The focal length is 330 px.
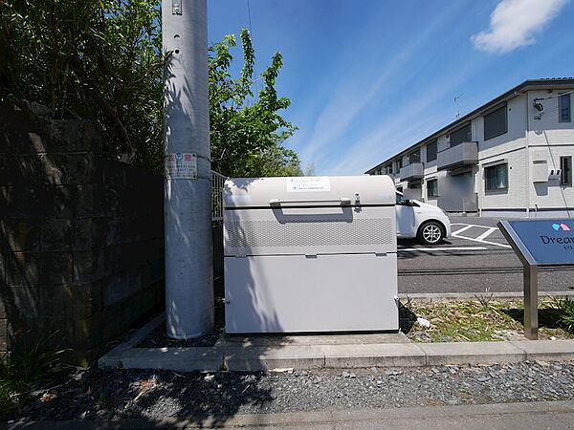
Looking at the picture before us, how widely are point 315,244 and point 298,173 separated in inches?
896

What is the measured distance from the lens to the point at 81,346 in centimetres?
287

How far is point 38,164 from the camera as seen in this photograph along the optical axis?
2859 mm

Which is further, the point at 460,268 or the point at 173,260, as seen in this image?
the point at 460,268

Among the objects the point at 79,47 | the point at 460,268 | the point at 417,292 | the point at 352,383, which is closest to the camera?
the point at 352,383

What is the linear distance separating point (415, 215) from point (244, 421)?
8.57 m

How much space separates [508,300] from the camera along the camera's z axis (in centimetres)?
458

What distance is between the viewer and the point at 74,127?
112 inches

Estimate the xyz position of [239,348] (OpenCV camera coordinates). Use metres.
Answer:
(-0.45, 1.27, 3.16)

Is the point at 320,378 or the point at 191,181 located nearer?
the point at 320,378

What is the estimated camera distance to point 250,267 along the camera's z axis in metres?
3.40

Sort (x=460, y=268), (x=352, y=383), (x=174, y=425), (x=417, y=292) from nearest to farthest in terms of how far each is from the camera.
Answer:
(x=174, y=425) < (x=352, y=383) < (x=417, y=292) < (x=460, y=268)

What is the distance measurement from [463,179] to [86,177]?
26.8m

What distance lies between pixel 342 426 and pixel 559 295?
402 cm

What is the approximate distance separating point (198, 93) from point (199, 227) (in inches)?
54.6

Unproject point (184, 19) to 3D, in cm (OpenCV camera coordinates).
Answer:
(-103, -196, 334)

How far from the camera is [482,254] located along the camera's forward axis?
8.20m

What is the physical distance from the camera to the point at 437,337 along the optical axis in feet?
11.3

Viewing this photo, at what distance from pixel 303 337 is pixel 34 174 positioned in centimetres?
290

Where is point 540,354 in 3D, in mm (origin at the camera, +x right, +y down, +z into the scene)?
(2322, 1281, 3041)

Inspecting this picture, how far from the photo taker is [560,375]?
2.84 meters

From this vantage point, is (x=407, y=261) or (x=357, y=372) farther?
(x=407, y=261)

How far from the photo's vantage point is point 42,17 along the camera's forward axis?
9.24 feet
